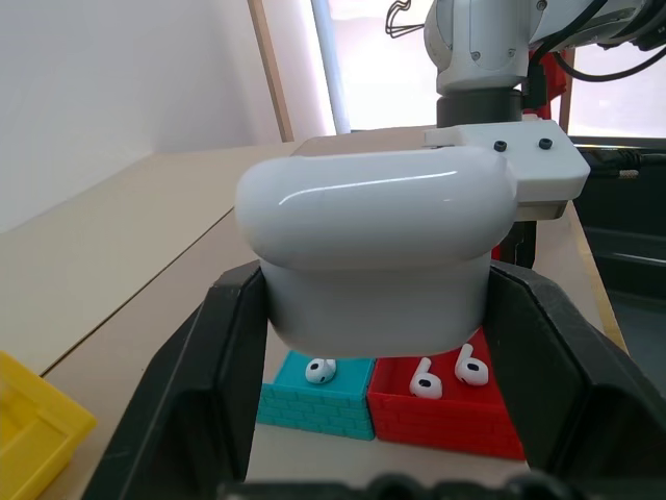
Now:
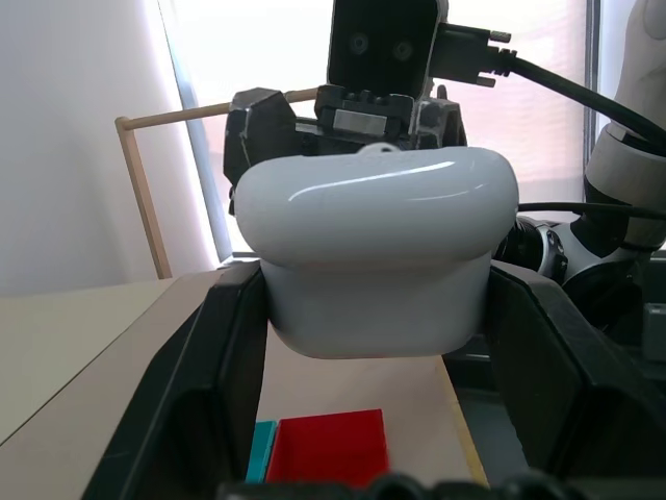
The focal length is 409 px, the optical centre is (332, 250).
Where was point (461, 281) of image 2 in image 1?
on the gripper
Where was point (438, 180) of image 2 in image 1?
moved
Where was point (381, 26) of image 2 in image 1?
out of view
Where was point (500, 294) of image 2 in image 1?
on the gripper
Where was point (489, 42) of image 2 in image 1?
out of view
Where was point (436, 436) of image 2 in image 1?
[570, 280]
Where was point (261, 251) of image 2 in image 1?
on the gripper
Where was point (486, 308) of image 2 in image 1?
on the gripper
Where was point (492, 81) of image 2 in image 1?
out of view
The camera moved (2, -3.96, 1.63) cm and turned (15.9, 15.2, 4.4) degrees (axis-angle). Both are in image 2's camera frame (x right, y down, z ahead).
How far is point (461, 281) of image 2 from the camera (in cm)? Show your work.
Same point in image 1: it moves with the camera, so can't triangulate
Depth ≈ 8.5 cm
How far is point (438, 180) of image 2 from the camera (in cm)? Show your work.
Same point in image 1: it moved, so can't triangulate
Depth ≈ 7.3 cm
